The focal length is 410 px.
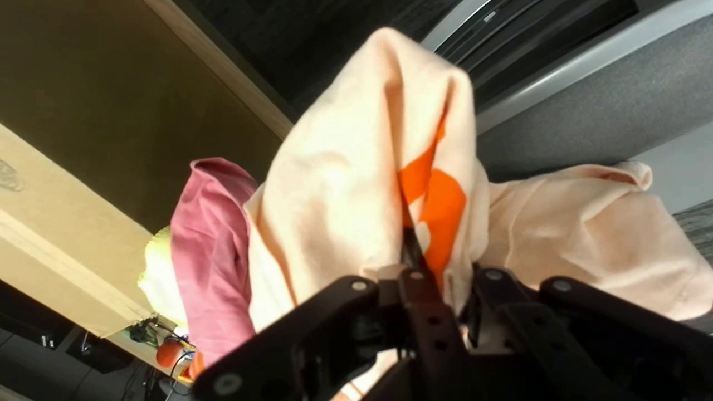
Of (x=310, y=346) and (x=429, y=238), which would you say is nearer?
(x=310, y=346)

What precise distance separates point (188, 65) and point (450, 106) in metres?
0.519

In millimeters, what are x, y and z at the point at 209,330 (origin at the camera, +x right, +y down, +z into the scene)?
(-88, 76, 242)

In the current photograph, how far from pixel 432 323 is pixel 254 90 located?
56.5cm

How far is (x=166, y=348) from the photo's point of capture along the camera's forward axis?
1247mm

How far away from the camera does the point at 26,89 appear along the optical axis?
0.392 metres

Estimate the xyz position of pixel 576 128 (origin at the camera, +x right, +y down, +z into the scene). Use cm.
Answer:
(9.0, -3.1, 16.9)

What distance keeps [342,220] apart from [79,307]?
2.046 ft

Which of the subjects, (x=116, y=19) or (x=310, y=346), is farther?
(x=116, y=19)

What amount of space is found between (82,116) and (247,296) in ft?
1.041

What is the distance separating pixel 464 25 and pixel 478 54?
67 millimetres

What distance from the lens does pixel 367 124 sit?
0.149 metres

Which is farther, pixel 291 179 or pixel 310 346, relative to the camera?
pixel 291 179

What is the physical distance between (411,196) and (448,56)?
63.4cm

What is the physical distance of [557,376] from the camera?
0.077m

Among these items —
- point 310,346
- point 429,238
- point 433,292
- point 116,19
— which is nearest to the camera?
point 310,346

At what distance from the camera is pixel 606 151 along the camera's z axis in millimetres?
174

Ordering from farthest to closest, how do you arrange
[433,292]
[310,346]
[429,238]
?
[429,238], [433,292], [310,346]

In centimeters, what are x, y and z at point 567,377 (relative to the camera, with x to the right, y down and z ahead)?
(3.9, 3.3, 7.6)

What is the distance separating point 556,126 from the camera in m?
0.171

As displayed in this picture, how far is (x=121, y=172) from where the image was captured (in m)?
0.432

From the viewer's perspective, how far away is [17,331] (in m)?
2.248

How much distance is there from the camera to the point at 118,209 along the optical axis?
415 millimetres
